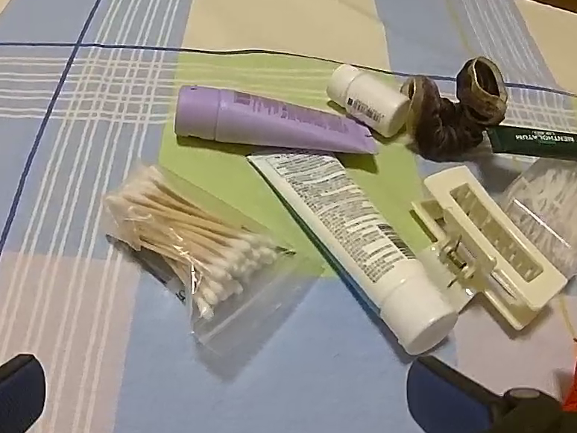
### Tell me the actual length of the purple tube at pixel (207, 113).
about 0.112 m

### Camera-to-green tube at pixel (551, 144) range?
about 0.268 m

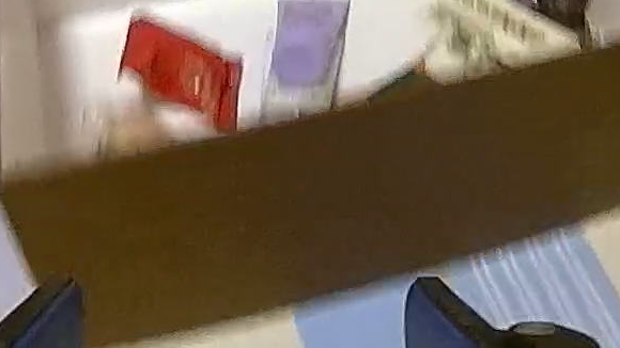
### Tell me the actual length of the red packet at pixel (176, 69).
about 0.067 m

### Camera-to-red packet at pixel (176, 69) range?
about 0.424 m

